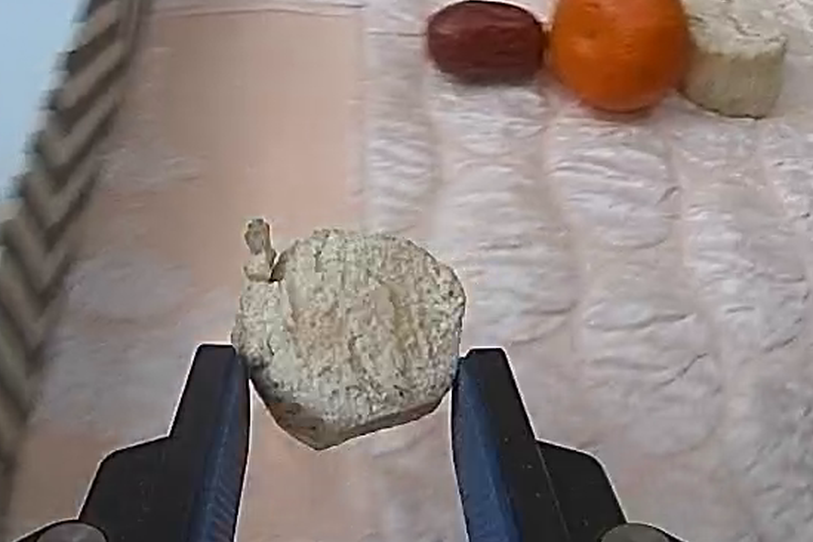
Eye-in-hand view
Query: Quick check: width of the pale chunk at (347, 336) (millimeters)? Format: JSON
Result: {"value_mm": 31}
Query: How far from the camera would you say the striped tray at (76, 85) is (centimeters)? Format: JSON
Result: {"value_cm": 17.8}
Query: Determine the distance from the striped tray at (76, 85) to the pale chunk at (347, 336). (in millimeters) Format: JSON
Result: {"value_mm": 88}
